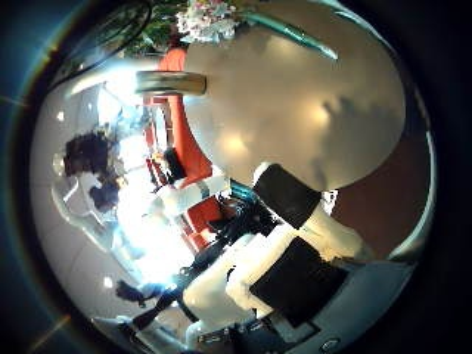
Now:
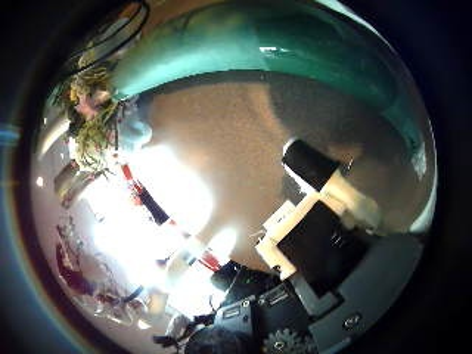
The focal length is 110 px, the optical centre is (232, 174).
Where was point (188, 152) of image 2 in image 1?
[263, 81]
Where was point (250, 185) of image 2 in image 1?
[286, 90]
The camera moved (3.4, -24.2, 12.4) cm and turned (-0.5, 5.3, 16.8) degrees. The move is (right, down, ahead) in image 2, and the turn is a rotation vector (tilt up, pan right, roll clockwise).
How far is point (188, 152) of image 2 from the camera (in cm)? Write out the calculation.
Same point in image 1: (263, 81)
Lens distortion: too large to triangulate
Depth by eye ≈ 11.5 cm
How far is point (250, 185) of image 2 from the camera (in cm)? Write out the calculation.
Same point in image 1: (286, 90)
Lens distortion: too large to triangulate
Depth by eye ≈ 9.4 cm
